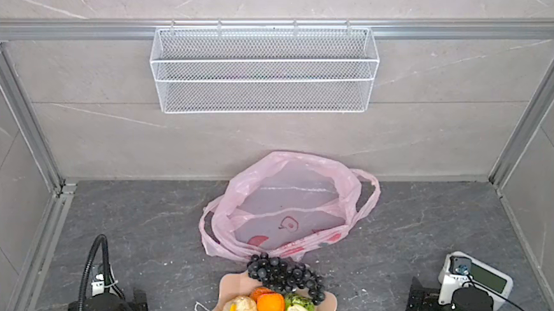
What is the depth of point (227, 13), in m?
0.929
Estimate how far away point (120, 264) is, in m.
1.074
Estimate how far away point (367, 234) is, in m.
1.120
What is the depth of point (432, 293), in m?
0.852
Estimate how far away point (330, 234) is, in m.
1.017
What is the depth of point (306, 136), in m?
1.164
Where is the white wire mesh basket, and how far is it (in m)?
(199, 76), 0.901 m
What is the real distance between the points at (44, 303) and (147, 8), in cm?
65.1
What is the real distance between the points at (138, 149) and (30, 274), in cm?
39.9
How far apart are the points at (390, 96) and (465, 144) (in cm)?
26.4
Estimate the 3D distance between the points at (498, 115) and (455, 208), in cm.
24.4
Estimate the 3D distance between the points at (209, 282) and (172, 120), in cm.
40.3
